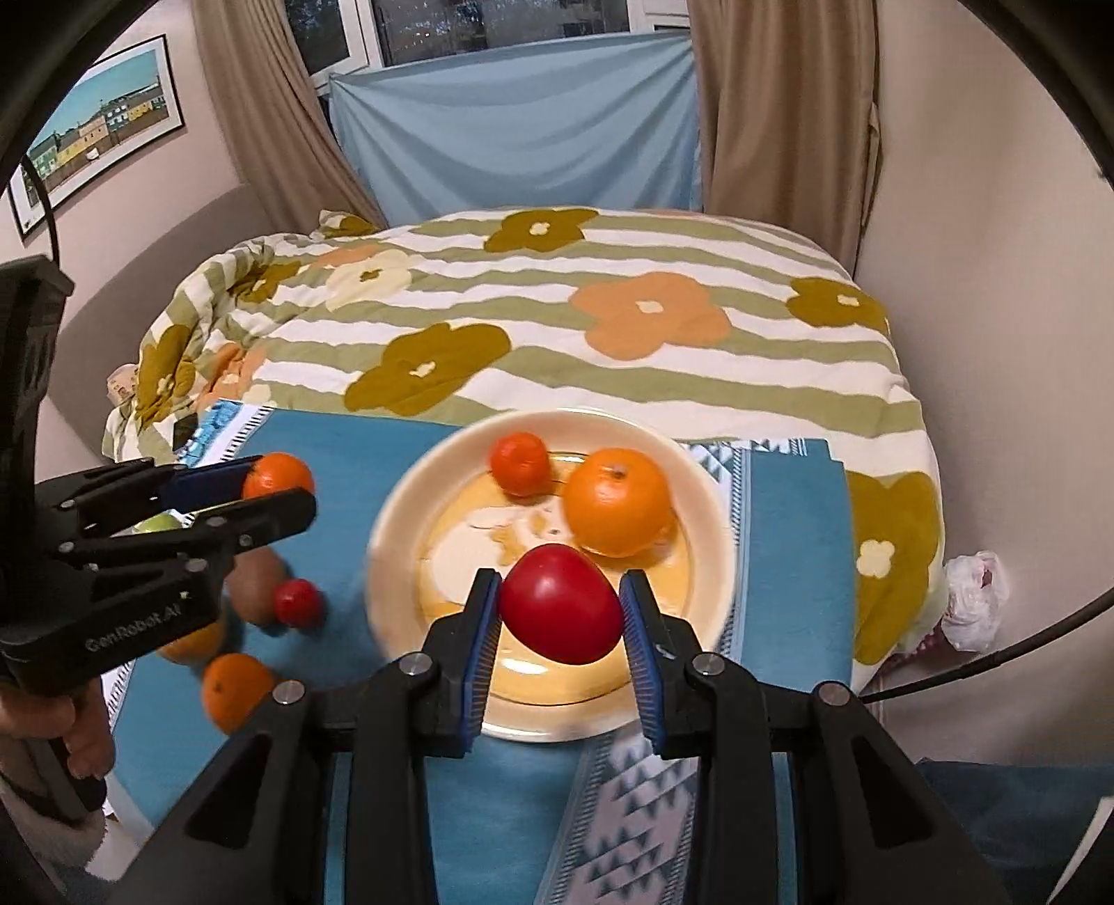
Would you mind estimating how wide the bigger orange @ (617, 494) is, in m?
0.055 m

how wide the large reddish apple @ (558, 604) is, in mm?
34 mm

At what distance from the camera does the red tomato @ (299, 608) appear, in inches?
8.7 in

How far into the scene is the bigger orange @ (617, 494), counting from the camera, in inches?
8.3 in

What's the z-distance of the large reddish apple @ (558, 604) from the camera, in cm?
10.3 cm

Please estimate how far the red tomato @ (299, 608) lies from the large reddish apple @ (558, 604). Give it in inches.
8.1 in

